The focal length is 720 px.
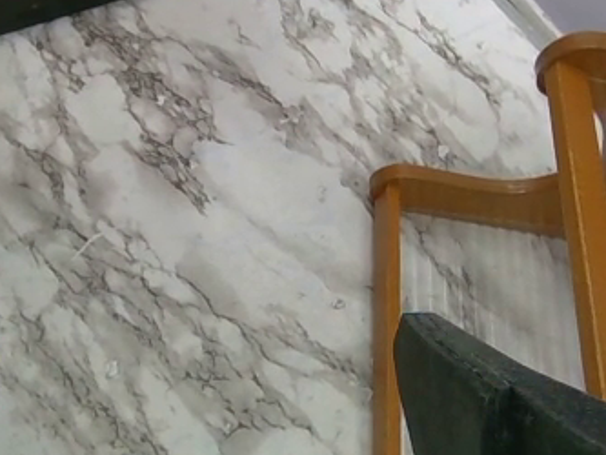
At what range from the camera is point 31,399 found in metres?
0.378

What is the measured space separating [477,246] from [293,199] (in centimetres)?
13.0

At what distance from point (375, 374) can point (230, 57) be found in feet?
0.819

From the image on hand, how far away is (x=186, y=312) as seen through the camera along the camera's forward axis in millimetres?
425

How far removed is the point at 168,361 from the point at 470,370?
320mm

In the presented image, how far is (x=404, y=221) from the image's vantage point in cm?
49.4

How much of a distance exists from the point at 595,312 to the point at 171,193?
0.860 ft

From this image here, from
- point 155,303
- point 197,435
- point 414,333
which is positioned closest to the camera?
point 414,333

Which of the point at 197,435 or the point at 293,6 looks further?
the point at 293,6

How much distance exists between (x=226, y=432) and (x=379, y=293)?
12.8 cm

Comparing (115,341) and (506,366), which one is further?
(115,341)

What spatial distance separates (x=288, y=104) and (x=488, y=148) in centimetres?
15.3

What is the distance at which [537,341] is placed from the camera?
47.9 centimetres

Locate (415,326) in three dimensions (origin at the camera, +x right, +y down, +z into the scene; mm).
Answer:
(21, 19, 140)

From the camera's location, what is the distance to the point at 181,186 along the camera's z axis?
0.464 metres

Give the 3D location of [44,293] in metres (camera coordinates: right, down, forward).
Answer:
(-0.151, 0.039, 0.407)

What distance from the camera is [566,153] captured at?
1.121 ft

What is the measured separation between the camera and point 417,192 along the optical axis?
477mm

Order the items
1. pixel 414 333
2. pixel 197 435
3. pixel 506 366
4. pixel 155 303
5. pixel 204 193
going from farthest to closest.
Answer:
pixel 204 193, pixel 155 303, pixel 197 435, pixel 414 333, pixel 506 366

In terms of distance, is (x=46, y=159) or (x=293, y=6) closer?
(x=46, y=159)

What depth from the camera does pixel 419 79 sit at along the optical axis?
0.561 meters

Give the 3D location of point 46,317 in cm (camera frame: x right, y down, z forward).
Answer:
(-14.8, 5.2, 40.1)

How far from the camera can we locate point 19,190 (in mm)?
432
